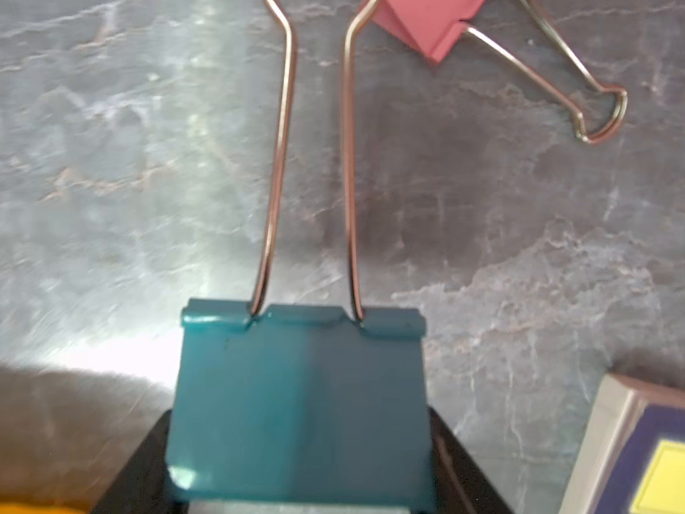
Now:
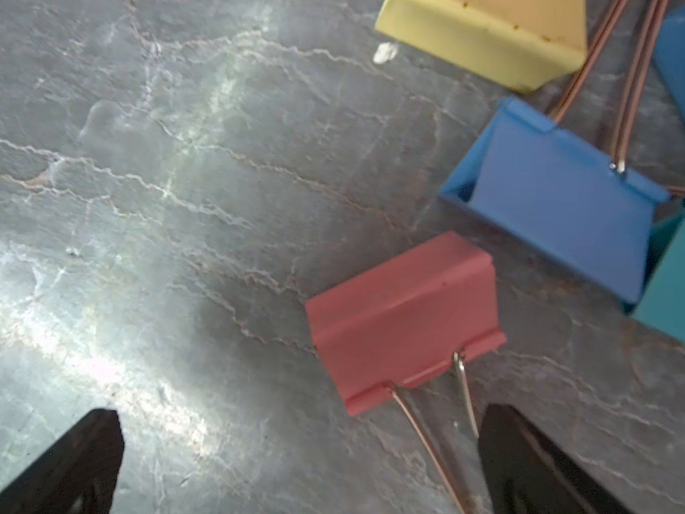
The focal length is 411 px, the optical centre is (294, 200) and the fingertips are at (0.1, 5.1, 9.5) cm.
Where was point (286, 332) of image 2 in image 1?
[356, 44]
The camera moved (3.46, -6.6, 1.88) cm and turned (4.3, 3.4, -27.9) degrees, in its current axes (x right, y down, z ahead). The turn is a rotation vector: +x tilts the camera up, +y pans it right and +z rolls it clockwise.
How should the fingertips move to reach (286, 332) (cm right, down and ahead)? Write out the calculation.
Same point in image 1: (356, 44)
Lens distortion: small, but non-square pixels can throw off triangulation
Estimated depth ≈ 13.1 cm
Right of the camera ≈ -0.3 cm
Down from the camera ≈ 3.9 cm
From the fingertips = (right, down, depth) - fingertips = (-0.3, 3.9, 13.1) - (0.1, 5.1, 9.5) = (-0.4, -1.2, 3.6) cm
If I closed now, would that point be between the fingertips? no
